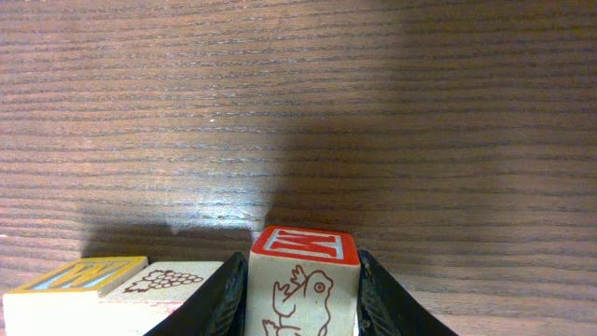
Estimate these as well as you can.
What's the straight distance from the surface at (389, 178) over to the surface at (217, 93) (centimeters)?
Answer:
6.8 centimeters.
Range to the surface at (363, 33) (centimeters)?
Answer:
10.3 centimeters.
How far is the surface at (363, 33) to the surface at (190, 49) (centimeters)?
Answer:
6.2 centimeters.
What's the distance to the surface at (185, 57) from the camera position (centimeters)?
Answer:
11.0 centimeters.
What's the distance between the surface at (185, 57) and the surface at (120, 152) (centimeters)?
Answer:
4.3 centimeters.
